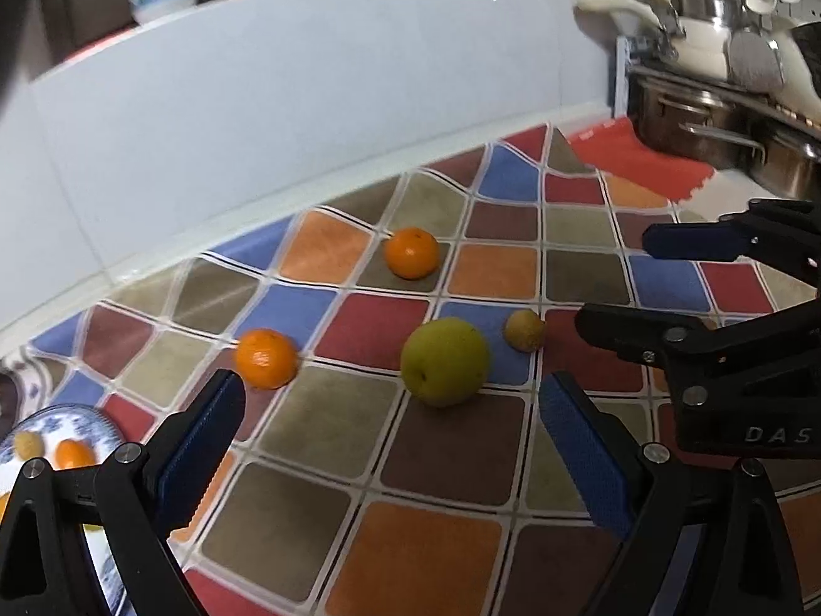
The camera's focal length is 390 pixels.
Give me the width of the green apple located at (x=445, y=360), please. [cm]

My estimate is 5.1 centimetres.

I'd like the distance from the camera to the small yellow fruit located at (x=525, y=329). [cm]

22.7 centimetres, roughly.

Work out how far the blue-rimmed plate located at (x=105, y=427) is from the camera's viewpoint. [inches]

Around 8.0 inches.

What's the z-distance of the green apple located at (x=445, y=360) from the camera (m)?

The green apple located at (x=445, y=360) sits about 0.199 metres away.

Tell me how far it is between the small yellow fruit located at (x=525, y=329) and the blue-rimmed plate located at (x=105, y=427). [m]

I'd say 0.300 metres.

